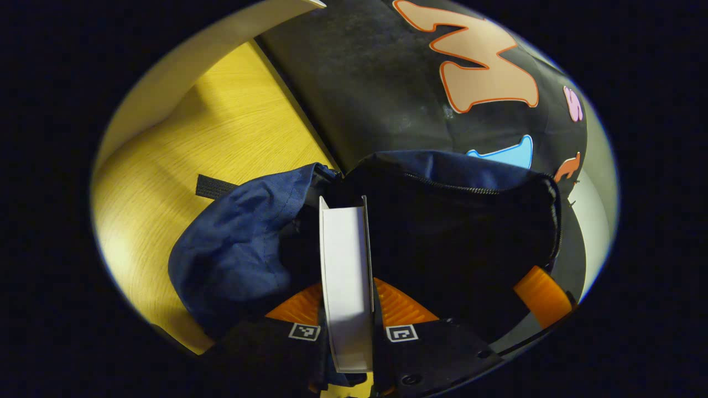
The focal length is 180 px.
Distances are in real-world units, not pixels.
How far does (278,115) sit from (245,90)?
9.8 cm

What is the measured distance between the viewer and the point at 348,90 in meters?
0.306

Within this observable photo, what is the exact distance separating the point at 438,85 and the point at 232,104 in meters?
0.382

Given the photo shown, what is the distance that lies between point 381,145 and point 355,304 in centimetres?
39.1

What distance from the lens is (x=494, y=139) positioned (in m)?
0.321

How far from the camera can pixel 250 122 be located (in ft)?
0.718

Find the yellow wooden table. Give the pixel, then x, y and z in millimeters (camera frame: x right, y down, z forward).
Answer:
(221, 121), at (-180, -124, 165)

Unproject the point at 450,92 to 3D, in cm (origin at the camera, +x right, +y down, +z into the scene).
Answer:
(20.4, -26.3, 26.2)

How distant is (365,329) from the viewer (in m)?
0.085

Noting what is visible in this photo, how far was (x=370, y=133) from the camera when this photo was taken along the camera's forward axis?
15.21 inches

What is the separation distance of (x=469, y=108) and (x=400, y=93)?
16.4 centimetres

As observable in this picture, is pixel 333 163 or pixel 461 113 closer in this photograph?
pixel 461 113

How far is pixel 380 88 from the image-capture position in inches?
11.46

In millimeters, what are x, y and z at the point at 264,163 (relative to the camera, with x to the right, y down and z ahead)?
(-135, -66, 237)

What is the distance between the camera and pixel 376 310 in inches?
3.29

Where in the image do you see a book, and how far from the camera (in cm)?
(345,249), 11.1 cm

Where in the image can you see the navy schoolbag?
(238, 254)

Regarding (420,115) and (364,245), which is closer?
(364,245)

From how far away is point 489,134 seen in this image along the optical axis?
1.036ft

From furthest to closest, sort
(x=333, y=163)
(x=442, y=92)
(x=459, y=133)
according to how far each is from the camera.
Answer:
(x=333, y=163), (x=459, y=133), (x=442, y=92)
